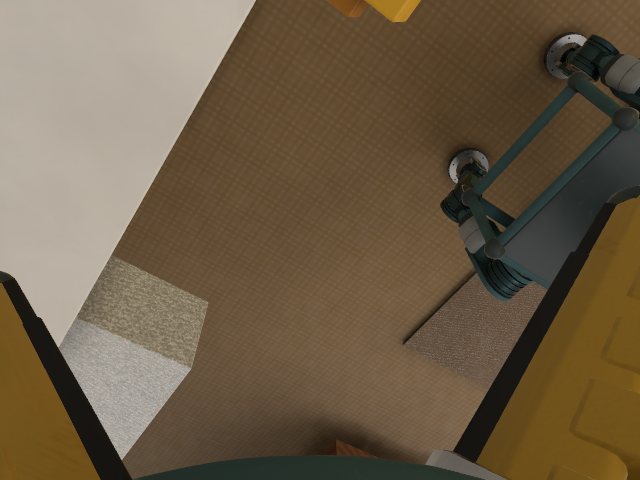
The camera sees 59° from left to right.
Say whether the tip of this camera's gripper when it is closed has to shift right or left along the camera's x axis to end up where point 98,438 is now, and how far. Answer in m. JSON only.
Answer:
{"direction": "left", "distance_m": 0.027}

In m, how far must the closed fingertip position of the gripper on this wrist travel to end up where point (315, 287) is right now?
1.458

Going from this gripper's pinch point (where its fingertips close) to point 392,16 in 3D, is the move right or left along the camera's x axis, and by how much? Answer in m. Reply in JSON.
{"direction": "right", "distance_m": 0.035}

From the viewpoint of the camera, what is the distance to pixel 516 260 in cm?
91.5

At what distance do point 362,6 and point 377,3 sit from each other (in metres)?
0.031

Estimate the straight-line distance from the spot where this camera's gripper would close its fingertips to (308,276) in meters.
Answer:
1.435

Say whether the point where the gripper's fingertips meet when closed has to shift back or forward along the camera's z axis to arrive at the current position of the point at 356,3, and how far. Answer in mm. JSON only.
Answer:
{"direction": "forward", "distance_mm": 160}

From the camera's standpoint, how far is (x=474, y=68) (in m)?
1.242

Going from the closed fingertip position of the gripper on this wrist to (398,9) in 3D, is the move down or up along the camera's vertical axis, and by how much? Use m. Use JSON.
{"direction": "up", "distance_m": 0.115}

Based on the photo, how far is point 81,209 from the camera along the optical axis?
0.423m

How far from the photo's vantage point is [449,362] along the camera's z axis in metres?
1.705

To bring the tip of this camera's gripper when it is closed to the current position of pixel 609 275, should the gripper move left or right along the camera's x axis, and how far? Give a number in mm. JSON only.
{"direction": "right", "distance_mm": 45}

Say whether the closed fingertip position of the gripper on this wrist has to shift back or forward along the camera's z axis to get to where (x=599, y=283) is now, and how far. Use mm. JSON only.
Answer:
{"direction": "back", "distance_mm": 36}

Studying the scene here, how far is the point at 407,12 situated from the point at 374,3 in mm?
21

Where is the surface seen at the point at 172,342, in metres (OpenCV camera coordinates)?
(-0.185, 0.129, 0.708)

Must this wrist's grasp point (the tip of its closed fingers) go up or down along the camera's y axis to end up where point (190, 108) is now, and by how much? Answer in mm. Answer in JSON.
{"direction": "up", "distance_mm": 99}

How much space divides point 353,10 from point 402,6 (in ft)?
0.108

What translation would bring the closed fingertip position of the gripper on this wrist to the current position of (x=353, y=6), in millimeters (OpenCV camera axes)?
(19, -126, 161)

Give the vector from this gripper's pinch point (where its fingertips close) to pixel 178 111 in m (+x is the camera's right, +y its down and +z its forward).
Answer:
(-0.094, -0.097, 0.264)

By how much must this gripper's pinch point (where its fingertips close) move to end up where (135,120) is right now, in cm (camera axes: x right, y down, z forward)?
(-12.4, -9.2, 26.7)
